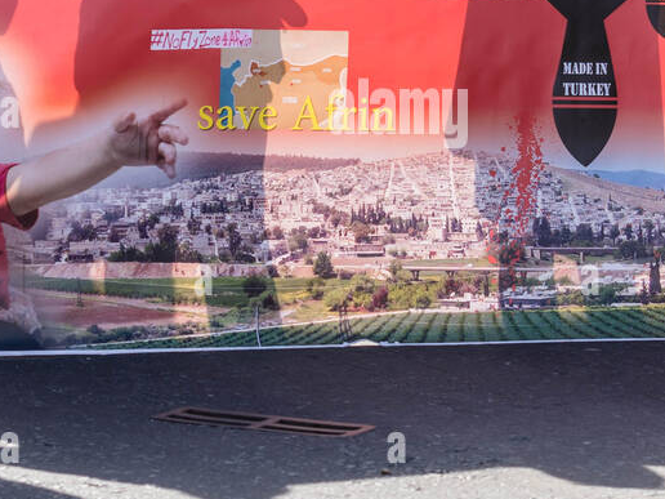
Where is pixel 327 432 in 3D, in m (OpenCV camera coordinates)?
(-0.01, 0.49, 5.50)

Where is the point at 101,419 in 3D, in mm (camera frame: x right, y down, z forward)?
(-625, 459, 5610)

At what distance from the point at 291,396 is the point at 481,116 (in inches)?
42.9

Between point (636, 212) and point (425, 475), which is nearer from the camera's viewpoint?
point (425, 475)

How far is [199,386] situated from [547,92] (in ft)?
4.62

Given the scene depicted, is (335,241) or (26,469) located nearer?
(26,469)

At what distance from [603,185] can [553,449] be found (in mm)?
1244

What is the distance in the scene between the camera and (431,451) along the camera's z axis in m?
5.32

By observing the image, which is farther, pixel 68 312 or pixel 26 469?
pixel 68 312

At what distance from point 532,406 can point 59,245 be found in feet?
4.88

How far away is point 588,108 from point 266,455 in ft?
5.59

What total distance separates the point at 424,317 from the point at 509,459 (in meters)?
1.12

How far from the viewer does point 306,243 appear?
624 centimetres

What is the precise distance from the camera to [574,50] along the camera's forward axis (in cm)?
630

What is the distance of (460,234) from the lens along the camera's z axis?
20.7 ft

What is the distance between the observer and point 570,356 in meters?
6.34

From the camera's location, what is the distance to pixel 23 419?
560 centimetres

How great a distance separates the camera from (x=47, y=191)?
611cm

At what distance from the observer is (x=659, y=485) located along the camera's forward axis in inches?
199

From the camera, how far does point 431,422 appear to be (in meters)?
5.60

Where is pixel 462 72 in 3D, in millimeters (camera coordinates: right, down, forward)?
(398, -542, 6295)
